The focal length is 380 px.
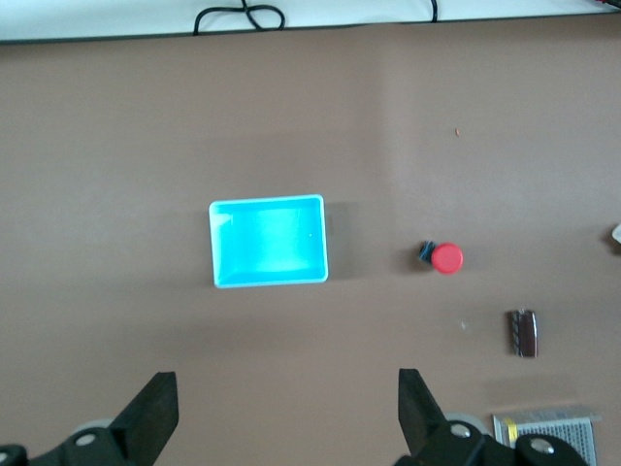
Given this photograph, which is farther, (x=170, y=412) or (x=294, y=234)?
(x=294, y=234)

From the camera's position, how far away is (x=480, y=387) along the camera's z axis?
537 millimetres

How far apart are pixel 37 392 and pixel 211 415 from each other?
10.41 inches

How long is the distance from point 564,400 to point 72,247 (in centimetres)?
74.9

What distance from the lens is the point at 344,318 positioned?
542mm

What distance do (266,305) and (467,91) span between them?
1.374 ft

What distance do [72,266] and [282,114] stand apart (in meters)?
0.38

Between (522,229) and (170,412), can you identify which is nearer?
(170,412)

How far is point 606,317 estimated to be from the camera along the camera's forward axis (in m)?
0.53

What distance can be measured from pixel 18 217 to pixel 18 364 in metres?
0.22

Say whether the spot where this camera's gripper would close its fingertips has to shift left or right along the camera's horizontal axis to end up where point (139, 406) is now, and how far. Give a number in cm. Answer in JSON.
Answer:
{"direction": "left", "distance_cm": 4.6}

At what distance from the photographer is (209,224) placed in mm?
547

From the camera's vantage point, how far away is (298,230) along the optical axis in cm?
54.3

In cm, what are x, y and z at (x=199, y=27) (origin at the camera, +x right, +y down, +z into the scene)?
(-16.6, -30.5, 54.3)

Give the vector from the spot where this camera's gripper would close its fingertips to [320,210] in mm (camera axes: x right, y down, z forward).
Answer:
(19, -96, 308)

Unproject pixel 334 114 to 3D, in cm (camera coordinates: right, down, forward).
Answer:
(3.0, -17.6, 53.7)

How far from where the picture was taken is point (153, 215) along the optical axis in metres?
0.55

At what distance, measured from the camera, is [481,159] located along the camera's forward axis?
53.2cm

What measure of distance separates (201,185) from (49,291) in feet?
0.91

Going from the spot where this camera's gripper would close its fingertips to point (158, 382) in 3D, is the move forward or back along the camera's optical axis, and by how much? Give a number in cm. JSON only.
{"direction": "back", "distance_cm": 2.7}

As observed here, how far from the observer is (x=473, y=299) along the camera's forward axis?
536mm

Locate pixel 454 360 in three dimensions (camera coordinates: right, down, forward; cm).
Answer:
(20.3, 17.7, 53.8)

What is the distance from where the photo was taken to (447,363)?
1.765ft

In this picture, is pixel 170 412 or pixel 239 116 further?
pixel 239 116

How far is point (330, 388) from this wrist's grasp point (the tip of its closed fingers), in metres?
0.41
